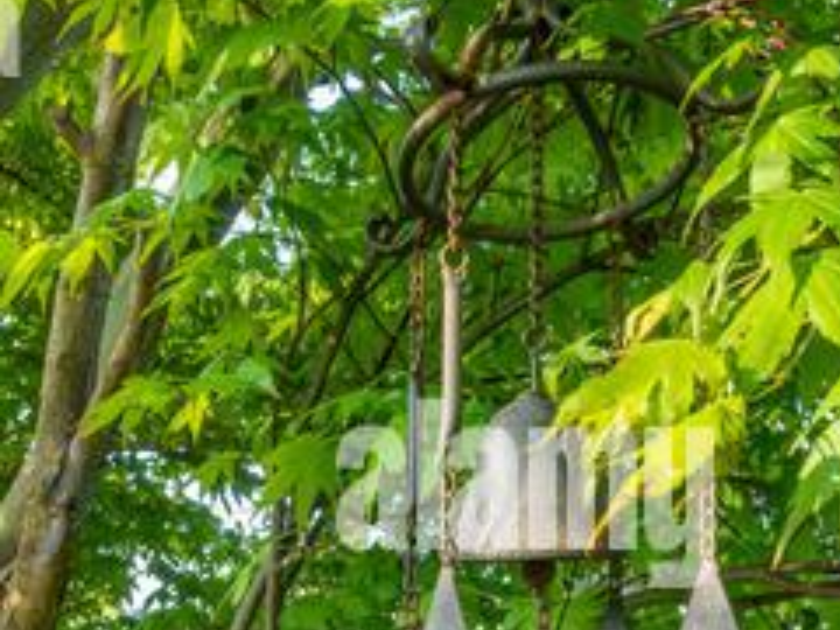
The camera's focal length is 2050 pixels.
longest extent of the chime hanging ring ... 0.2 m
longest extent of the hanging chain located at x=449, y=327 ... 0.3 m
the metal bell span across ... 0.1 m
